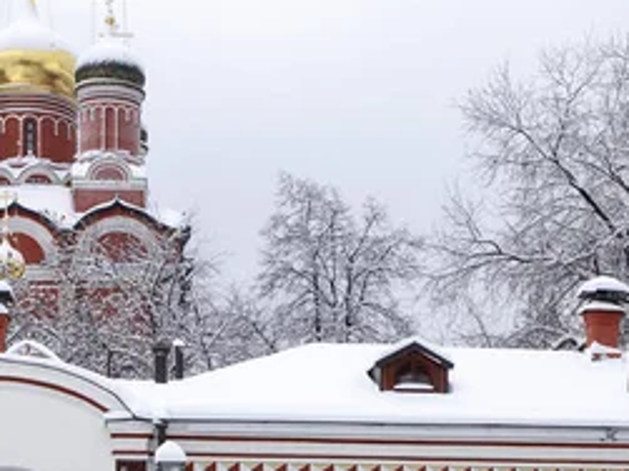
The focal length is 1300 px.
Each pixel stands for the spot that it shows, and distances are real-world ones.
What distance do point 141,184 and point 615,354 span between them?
81.7ft

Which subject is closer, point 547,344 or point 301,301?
point 547,344

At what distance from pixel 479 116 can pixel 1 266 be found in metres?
9.94

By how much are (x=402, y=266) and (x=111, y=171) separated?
1104cm

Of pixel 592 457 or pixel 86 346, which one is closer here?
pixel 592 457

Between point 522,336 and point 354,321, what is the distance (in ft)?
24.0

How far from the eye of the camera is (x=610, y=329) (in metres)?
17.9

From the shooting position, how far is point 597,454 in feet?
52.1

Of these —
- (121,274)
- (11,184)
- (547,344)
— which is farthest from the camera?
(11,184)

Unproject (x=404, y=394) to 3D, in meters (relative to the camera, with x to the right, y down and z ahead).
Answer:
(1.12, 1.98, 16.18)

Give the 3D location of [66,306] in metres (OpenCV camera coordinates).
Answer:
(-5.84, 1.68, 30.56)

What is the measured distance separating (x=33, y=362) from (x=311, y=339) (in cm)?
1717

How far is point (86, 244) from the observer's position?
34.5 m

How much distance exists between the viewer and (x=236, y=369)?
16.9 m

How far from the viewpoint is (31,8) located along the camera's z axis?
4416 centimetres

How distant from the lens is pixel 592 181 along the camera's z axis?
25.9 m

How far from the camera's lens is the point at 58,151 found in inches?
1693

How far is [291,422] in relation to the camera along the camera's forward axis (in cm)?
1563

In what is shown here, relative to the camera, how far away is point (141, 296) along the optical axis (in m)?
31.7

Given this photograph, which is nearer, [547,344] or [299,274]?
[547,344]

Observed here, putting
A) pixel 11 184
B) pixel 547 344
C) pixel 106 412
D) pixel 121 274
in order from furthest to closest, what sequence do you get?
pixel 11 184, pixel 121 274, pixel 547 344, pixel 106 412

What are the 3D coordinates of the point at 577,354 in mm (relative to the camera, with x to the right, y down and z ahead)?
(3611, 1637, 17917)

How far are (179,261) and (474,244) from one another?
421 inches
